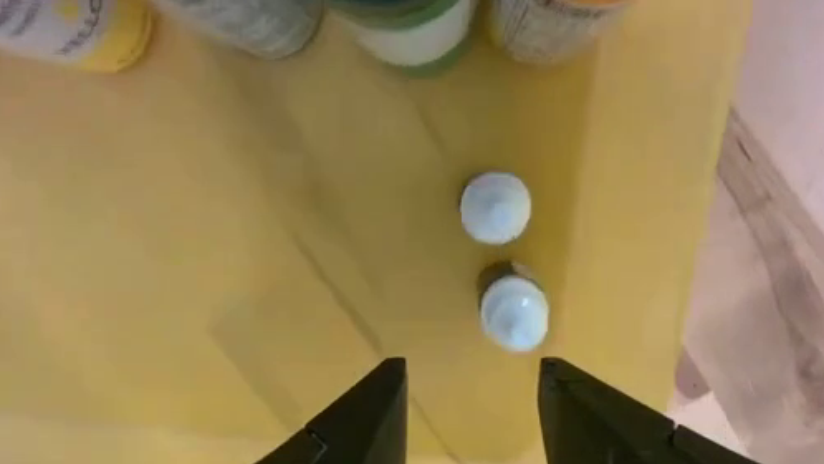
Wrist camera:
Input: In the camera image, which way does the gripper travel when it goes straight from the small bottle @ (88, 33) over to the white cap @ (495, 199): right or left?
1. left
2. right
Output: 2.
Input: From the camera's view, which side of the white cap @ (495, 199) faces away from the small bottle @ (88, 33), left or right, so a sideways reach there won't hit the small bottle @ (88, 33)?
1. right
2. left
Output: 1.
